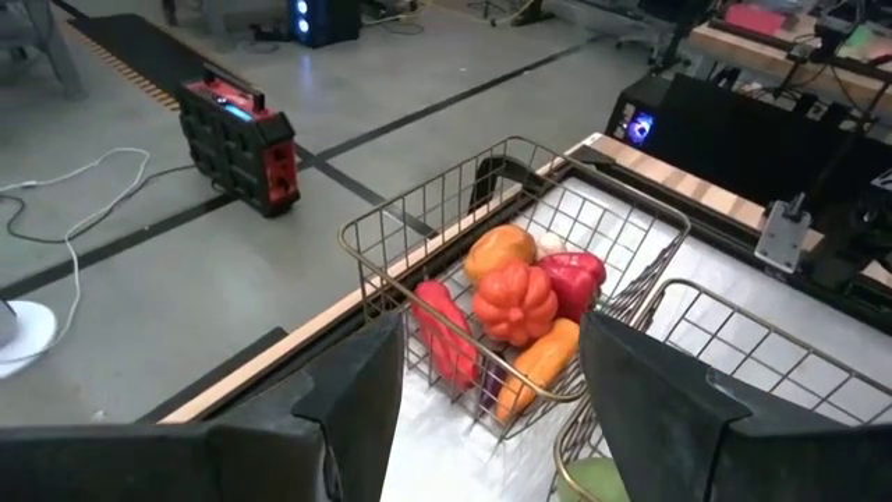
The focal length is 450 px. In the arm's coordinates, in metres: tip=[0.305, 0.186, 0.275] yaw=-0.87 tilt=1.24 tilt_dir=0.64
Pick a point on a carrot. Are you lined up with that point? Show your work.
Carrot: at (537, 360)
Where the gripper would land if lowered vertically: below the picture
Gap right in the picture ~ 0.106 m
Gap up in the picture ~ 0.183 m
Picture right, in the arm's axes = (cos(yaw), sin(yaw)) = (cos(-0.87), sin(-0.87)) = (0.645, -0.764)
Picture up, in the arm's axes = (-sin(yaw), cos(yaw)) = (0.764, 0.645)
Move = gap right * picture right + gap up * picture up = 0.106 * (0.645, -0.764) + 0.183 * (0.764, 0.645) = (0.208, 0.037) m
Target = tip + move = (0.305, 0.186) + (0.208, 0.037) = (0.513, 0.223) m
Length of the move = sqrt(0.208**2 + 0.037**2) = 0.211 m
Lined up (within 0.02 m)? 0.211 >= 0.02, so no
